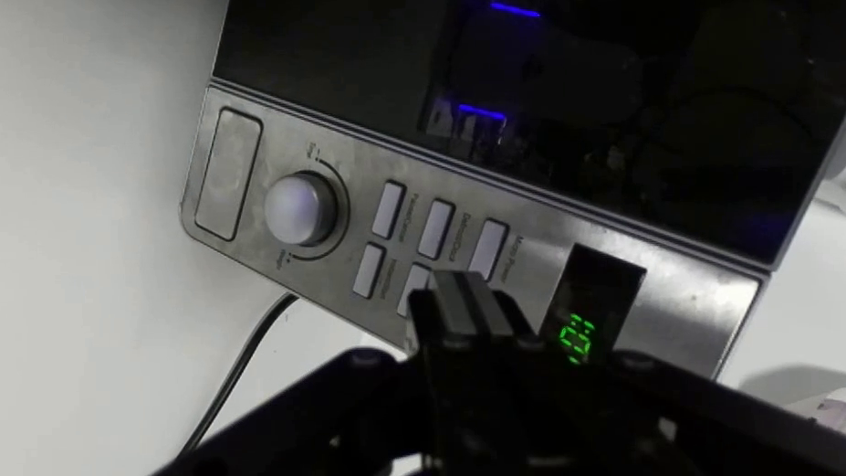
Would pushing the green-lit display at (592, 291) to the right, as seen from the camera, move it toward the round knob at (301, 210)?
no

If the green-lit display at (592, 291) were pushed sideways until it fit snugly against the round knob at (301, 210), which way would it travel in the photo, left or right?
left

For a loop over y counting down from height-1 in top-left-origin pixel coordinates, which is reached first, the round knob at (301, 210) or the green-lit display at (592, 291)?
the green-lit display

